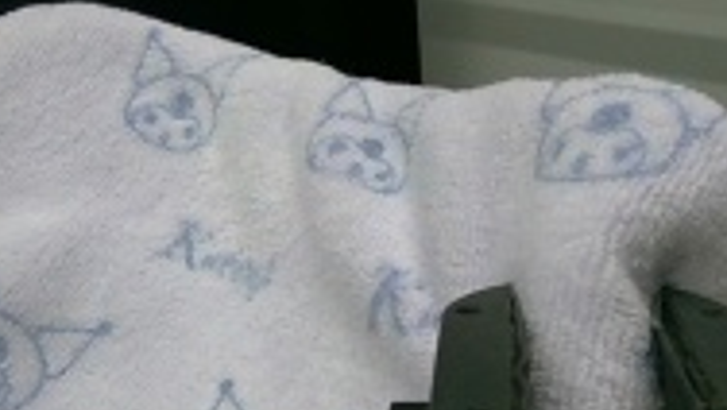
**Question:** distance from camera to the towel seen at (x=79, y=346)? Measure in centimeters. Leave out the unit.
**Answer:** 13.3

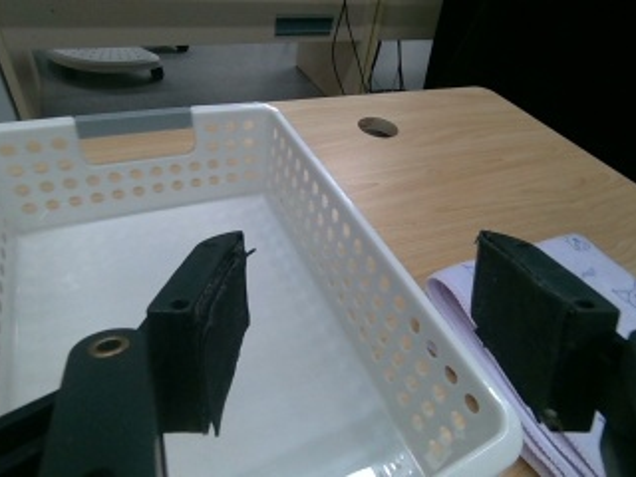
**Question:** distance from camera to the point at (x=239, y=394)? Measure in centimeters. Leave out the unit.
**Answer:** 24.7

